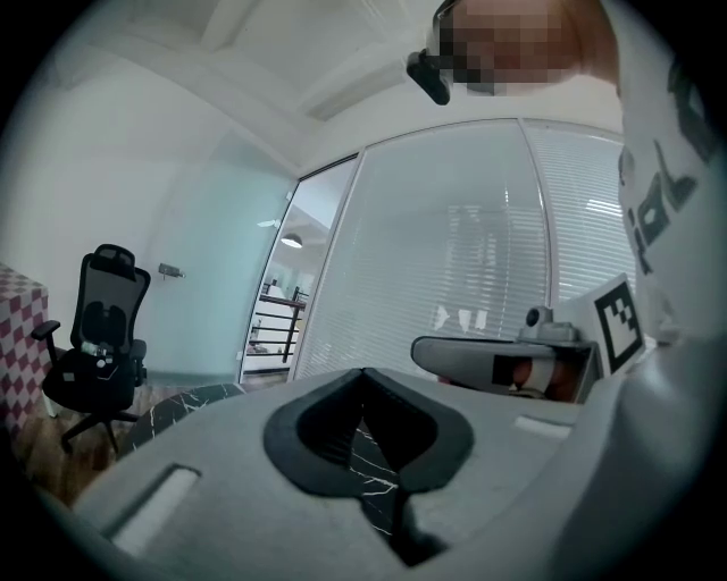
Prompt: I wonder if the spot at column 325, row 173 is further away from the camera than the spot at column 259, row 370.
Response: no

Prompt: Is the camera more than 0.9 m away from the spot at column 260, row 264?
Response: yes

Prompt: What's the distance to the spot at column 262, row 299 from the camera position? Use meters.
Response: roughly 1.93 m

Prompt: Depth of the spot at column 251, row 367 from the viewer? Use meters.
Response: roughly 1.86 m

